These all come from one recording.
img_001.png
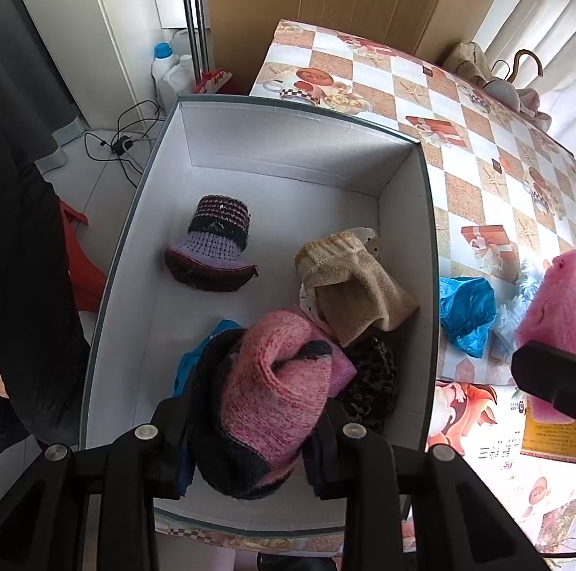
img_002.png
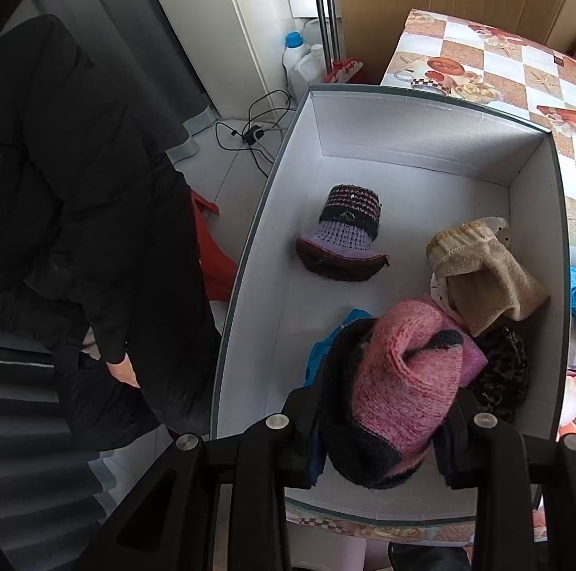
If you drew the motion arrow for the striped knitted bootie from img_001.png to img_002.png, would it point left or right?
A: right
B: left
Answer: A: right
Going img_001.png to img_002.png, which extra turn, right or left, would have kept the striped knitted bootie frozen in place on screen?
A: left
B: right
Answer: B: right
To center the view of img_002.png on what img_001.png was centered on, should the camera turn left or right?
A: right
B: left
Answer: A: right
